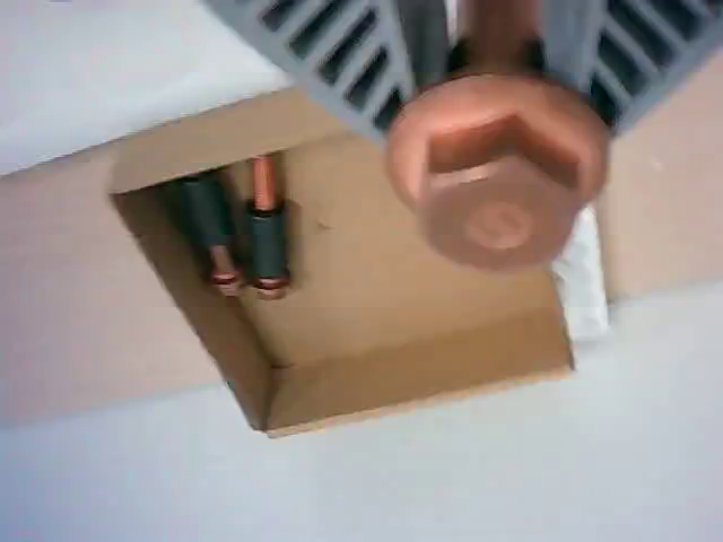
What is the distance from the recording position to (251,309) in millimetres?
388

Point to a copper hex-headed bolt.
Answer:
[496, 168]
